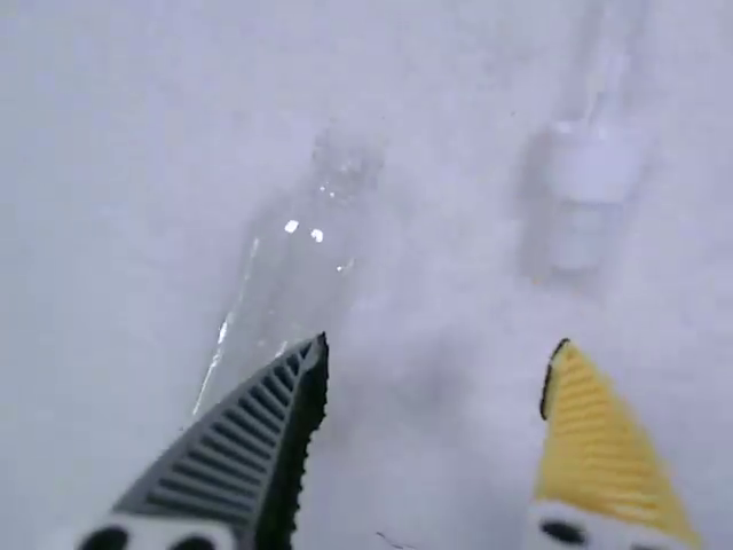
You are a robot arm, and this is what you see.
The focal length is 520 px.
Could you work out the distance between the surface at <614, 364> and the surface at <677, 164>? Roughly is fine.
3 inches
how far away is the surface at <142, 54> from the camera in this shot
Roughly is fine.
7 inches
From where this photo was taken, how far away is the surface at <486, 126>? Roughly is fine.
6 inches
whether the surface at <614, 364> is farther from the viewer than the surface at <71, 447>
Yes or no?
no
